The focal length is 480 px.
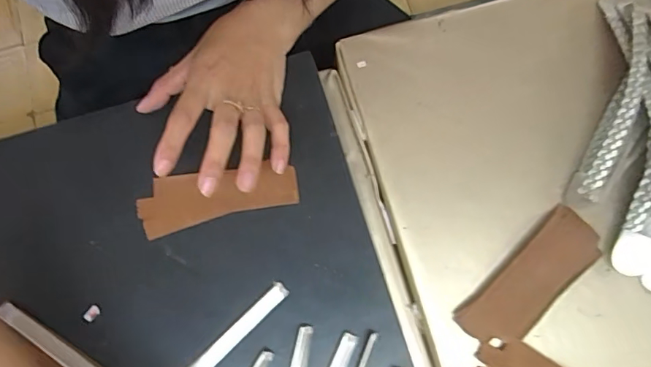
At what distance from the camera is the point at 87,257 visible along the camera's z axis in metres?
0.375

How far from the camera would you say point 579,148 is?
43.1 cm

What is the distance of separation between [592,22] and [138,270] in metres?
0.456

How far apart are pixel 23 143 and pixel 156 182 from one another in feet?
0.380

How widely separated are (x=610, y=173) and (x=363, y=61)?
22.1cm

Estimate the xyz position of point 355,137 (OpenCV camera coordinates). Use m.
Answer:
(0.025, -0.042, 0.431)

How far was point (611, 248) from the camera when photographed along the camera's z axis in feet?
1.349

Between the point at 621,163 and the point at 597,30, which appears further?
the point at 597,30

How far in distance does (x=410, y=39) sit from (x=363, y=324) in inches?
10.05

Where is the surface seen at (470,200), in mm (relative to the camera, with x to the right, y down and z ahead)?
(120, 14, 419)

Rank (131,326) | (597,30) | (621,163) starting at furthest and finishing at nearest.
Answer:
(597,30) > (621,163) > (131,326)

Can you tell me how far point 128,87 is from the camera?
0.474m

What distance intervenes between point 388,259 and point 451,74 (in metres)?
0.175

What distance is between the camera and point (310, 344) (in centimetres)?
36.9

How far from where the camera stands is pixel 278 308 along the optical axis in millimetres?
374

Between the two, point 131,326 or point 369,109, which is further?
point 369,109

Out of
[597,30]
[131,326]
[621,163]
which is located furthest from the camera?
[597,30]

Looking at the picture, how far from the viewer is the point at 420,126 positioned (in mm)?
432

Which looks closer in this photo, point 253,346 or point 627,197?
point 253,346

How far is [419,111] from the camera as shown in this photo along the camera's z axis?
0.434m

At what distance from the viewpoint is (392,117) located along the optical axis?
43.1cm

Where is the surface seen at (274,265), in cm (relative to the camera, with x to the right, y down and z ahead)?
(-4.1, 6.3, 38.1)

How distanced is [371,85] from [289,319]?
0.212 metres
